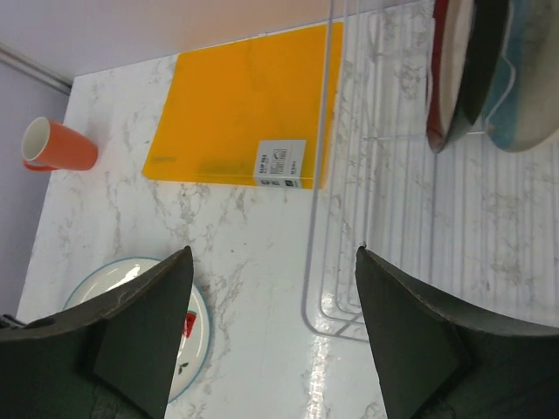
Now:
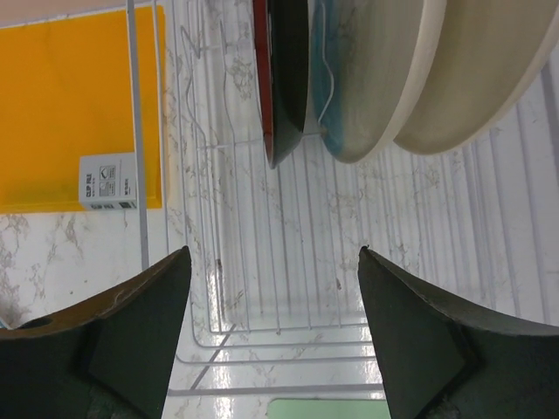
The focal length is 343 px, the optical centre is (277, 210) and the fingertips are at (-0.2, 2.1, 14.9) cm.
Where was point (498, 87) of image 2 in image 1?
out of view
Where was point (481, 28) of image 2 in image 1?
out of view
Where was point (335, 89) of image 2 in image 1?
[514, 85]
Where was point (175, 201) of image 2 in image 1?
[331, 185]
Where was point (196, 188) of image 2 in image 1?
[352, 176]
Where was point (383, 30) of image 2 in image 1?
out of view
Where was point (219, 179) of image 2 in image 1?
[375, 169]
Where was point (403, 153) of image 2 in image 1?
out of view
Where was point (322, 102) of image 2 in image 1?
[494, 100]
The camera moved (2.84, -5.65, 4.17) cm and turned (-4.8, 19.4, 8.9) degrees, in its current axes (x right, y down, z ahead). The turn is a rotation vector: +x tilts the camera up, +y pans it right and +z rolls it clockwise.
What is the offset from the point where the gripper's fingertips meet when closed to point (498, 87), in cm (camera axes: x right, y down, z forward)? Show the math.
Match in image 1: out of view, so can't triangulate
Estimated depth ~ 19.4 cm
Right of the camera ~ 12.7 cm
Down from the camera ~ -7.0 cm
Offset = (right, down, depth) - fingertips = (12.7, -7.0, 19.4) - (-0.2, 2.1, 14.9) = (12.9, -9.1, 4.5) cm
Between the fingers? no
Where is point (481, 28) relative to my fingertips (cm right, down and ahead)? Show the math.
Match in image 1: out of view, so can't triangulate
Estimated depth ~ 20.4 cm
Right of the camera ~ 12.3 cm
Down from the camera ~ -11.0 cm
Offset = (right, down, depth) - fingertips = (12.3, -11.0, 20.4) - (-0.2, 2.1, 14.9) = (12.5, -13.1, 5.5) cm
Between the fingers? no
